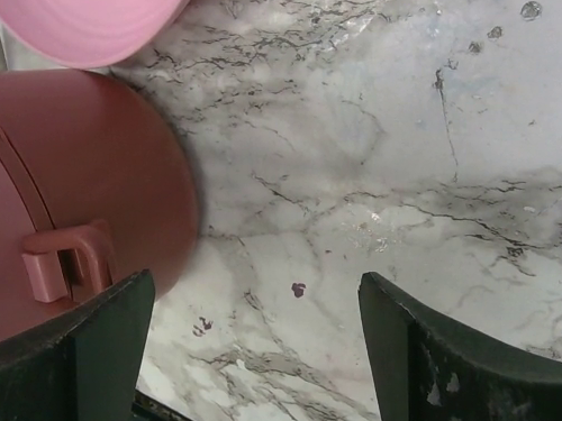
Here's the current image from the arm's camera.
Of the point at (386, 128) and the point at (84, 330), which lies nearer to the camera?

point at (84, 330)

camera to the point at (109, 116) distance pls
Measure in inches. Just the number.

8

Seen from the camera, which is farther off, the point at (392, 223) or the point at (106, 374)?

point at (392, 223)

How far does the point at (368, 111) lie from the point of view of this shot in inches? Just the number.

7

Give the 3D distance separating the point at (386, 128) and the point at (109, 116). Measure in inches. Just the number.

5

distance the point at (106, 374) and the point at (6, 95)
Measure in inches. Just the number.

5

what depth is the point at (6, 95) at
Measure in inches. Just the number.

7

